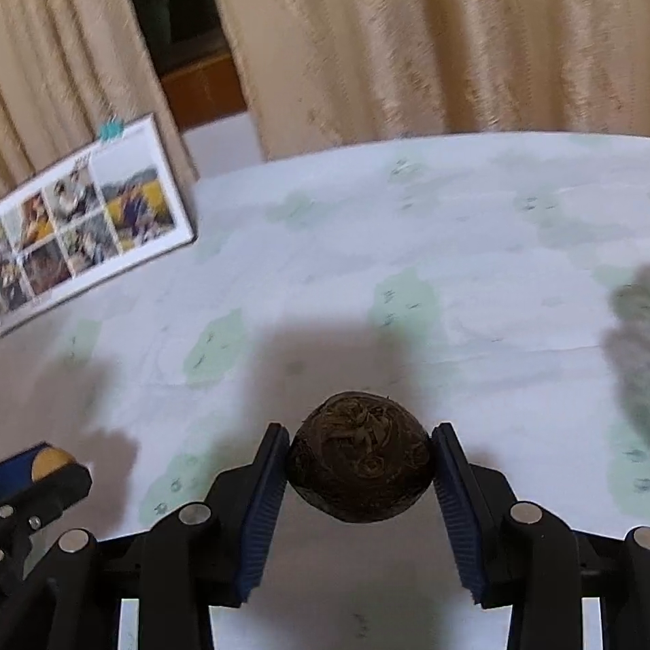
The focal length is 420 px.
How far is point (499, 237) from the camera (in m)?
0.29
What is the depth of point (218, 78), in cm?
61.9
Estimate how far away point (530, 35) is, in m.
0.49
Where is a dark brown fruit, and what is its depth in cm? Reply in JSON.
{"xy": [362, 465], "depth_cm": 10.3}
